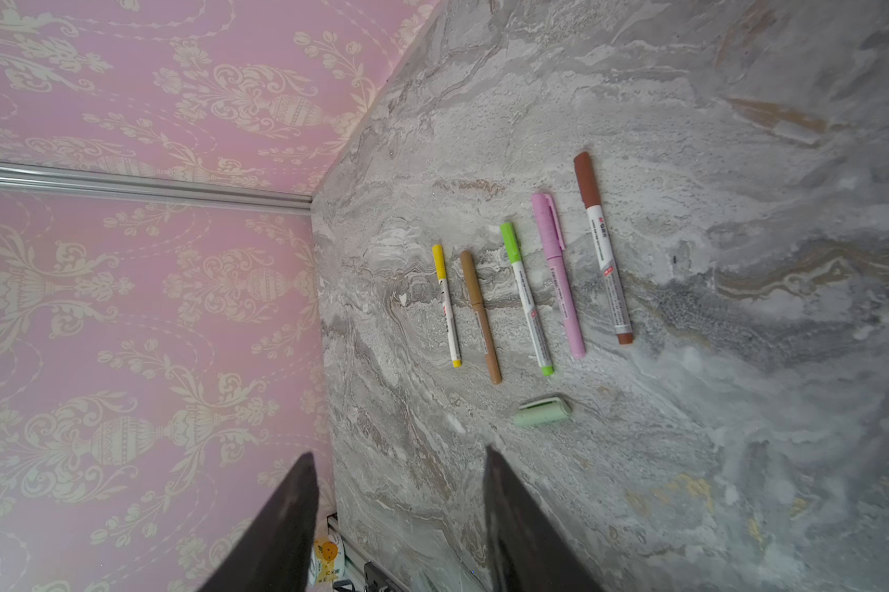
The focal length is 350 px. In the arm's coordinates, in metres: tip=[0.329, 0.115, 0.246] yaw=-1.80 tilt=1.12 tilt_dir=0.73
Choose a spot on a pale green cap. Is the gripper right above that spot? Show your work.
Pale green cap: at (542, 411)
Where the gripper would land: (722, 374)
Error right in the image ≈ -0.121 m
Error up in the image ≈ -0.048 m
Image right, in the arm's axes = (cos(yaw), sin(yaw)) = (cos(-1.80), sin(-1.80)) = (-0.227, -0.974)
Image up, in the arm's axes = (-sin(yaw), cos(yaw)) = (0.974, -0.227)
Move = error right × image right + error up × image up = -0.121 × (-0.227, -0.974) + (-0.048) × (0.974, -0.227) = (-0.019, 0.129) m
New position = tip + move = (0.329, 0.115) + (-0.019, 0.129) = (0.310, 0.244) m
Length of the move = √((-0.019)² + 0.129²) = 0.130 m
Lined up (within 0.02 m)? 0.130 ≥ 0.02, so no
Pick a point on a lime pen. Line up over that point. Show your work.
Lime pen: at (525, 297)
Where the gripper would land: (722, 374)
Error right in the image ≈ -0.134 m
Error up in the image ≈ 0.047 m
Image right, in the arm's axes = (cos(yaw), sin(yaw)) = (cos(-1.80), sin(-1.80)) = (-0.227, -0.974)
Image up, in the arm's axes = (-sin(yaw), cos(yaw)) = (0.974, -0.227)
Move = error right × image right + error up × image up = -0.134 × (-0.227, -0.974) + 0.047 × (0.974, -0.227) = (0.076, 0.120) m
New position = tip + move = (0.329, 0.115) + (0.076, 0.120) = (0.405, 0.235) m
Length of the move = √(0.076² + 0.120²) = 0.142 m
Lined up already (within 0.02 m)? 0.142 ≥ 0.02, so no
